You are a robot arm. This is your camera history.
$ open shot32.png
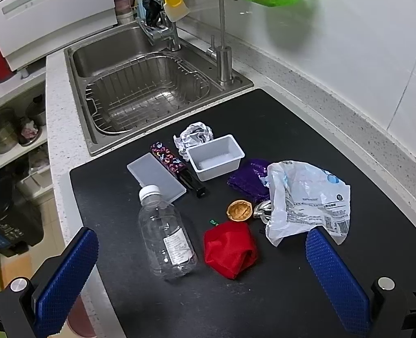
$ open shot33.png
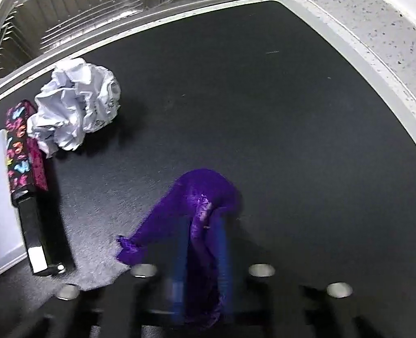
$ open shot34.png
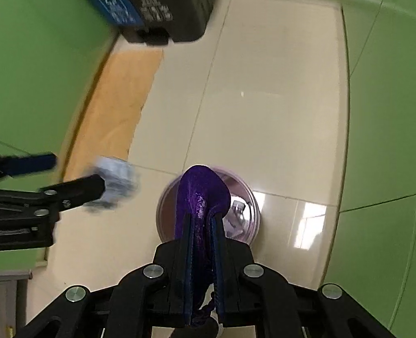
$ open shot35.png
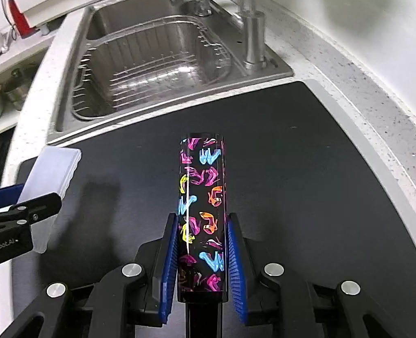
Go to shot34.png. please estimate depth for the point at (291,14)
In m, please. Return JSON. {"answer_m": 0.782}
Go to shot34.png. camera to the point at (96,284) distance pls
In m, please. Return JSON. {"answer_m": 0.727}
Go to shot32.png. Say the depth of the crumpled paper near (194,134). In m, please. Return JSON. {"answer_m": 0.398}
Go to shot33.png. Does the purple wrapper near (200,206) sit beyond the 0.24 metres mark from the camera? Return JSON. {"answer": false}
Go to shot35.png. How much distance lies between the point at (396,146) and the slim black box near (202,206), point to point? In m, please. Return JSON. {"answer_m": 0.277}
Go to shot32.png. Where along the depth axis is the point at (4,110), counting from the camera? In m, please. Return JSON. {"answer_m": 1.075}
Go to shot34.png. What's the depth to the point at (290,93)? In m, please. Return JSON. {"answer_m": 0.718}
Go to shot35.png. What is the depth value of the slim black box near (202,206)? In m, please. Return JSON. {"answer_m": 0.111}
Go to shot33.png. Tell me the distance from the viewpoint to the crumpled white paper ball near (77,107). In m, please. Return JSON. {"answer_m": 0.124}
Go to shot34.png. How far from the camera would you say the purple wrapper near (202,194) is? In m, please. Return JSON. {"answer_m": 0.126}
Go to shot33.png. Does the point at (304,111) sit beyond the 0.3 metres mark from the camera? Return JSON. {"answer": false}
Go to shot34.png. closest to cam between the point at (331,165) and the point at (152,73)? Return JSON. {"answer": "point at (331,165)"}
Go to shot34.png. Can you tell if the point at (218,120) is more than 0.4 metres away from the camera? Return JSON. {"answer": true}
